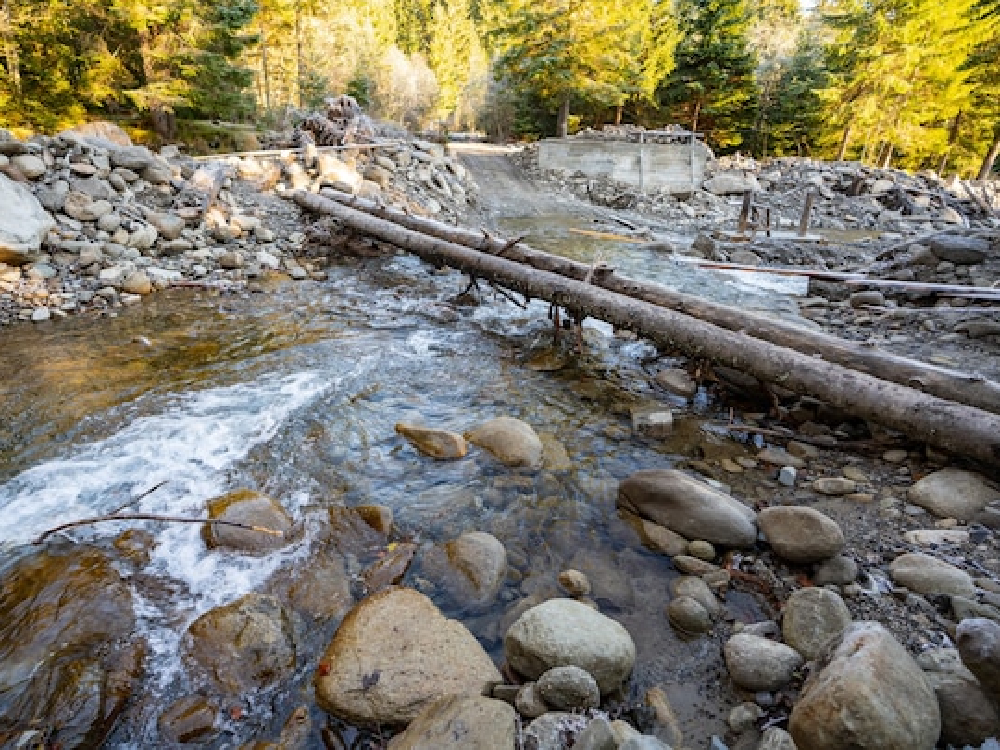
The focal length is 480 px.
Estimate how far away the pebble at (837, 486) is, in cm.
352.5
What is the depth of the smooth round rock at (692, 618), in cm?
256.2
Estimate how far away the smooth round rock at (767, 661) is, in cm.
219.9
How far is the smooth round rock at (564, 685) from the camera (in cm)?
205.7
